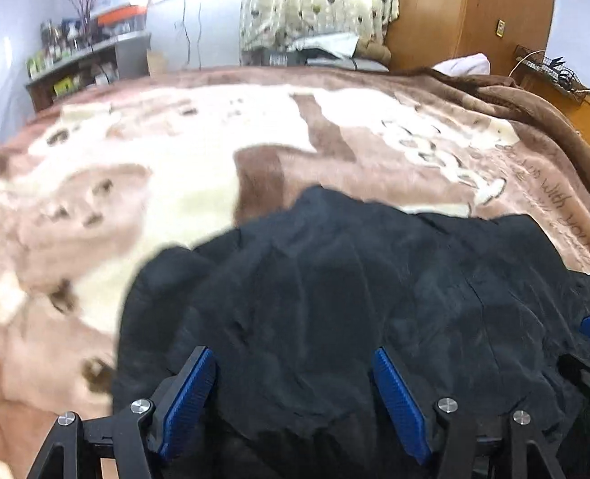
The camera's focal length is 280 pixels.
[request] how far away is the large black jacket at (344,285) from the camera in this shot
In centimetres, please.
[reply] ~15.6 cm
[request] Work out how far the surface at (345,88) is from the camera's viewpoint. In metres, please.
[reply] ~0.702 m
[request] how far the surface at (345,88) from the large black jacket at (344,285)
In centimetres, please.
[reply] ~72.5 cm
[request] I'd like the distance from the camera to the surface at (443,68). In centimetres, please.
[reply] ~83.6 cm
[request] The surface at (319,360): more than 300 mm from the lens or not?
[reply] no
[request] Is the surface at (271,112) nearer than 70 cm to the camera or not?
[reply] yes
